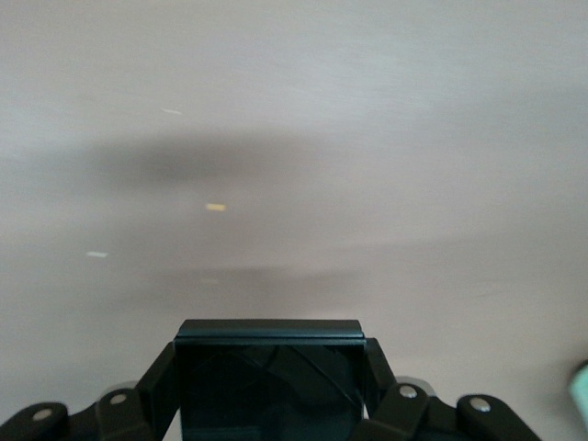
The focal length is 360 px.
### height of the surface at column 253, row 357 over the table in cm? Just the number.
10.4

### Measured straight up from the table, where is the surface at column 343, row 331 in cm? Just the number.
10.0

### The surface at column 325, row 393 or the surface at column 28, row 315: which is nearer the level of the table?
surface at column 28, row 315

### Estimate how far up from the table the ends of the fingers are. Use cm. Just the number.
7.5

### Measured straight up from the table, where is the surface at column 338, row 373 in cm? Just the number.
10.5

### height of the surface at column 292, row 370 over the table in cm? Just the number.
10.5

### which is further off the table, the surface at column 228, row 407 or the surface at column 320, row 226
surface at column 228, row 407

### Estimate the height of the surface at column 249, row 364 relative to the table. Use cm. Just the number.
10.4

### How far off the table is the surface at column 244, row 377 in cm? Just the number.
10.5

